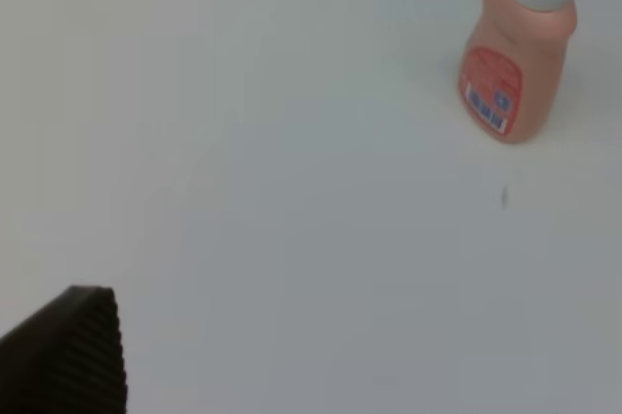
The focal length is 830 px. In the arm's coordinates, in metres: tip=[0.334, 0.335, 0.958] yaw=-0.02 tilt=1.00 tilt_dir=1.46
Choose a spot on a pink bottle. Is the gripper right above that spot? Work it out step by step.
Pink bottle: at (521, 52)
Spot straight below the gripper: below the image
Offset right in the image ≈ 0.081 m
Offset up in the image ≈ 0.179 m
Image right, in the arm's axes = (cos(yaw), sin(yaw)) = (cos(-0.02), sin(-0.02)) = (1.000, -0.020)
Image up, in the arm's axes = (-sin(yaw), cos(yaw)) = (0.020, 1.000)
Move = offset right × image right + offset up × image up = 0.081 × (1.000, -0.020) + 0.179 × (0.020, 1.000) = (0.085, 0.177) m
Goal = tip + move = (0.334, 0.335) + (0.085, 0.177) = (0.419, 0.512) m
Length of the move = √(0.085² + 0.177²) = 0.196 m
Lined up (within 0.02 m)? 0.196 ≥ 0.02, so no
